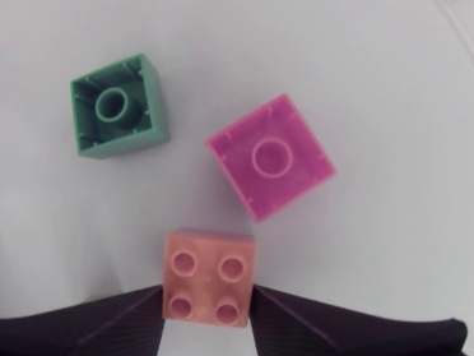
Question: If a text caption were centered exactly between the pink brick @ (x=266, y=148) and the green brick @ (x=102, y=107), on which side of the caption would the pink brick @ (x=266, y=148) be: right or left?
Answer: Right

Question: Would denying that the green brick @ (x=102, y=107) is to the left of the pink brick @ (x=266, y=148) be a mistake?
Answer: Yes

